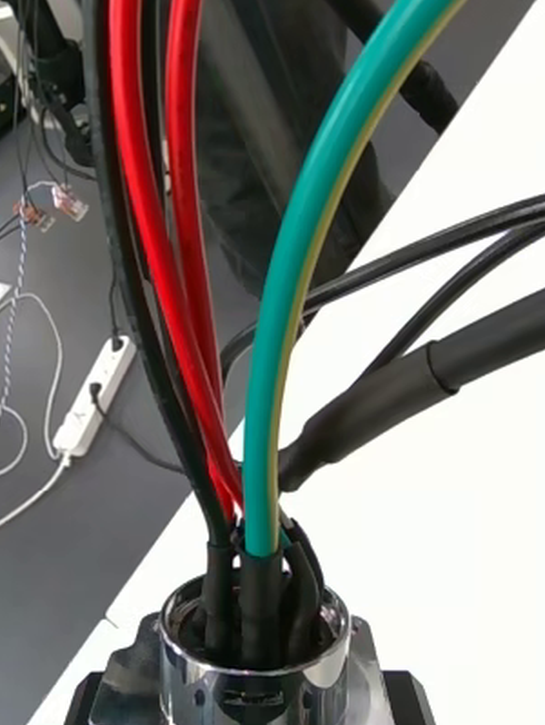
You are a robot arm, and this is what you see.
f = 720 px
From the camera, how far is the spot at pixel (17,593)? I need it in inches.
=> Approximately 51.6 in
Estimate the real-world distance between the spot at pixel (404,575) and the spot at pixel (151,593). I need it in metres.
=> Approximately 0.145 m
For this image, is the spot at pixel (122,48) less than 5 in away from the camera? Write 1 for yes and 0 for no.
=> 1
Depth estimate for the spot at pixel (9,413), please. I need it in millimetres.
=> Approximately 1653 mm
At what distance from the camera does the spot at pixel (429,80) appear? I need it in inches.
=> Approximately 34.9 in
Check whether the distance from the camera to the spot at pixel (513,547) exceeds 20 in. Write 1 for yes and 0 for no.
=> 0
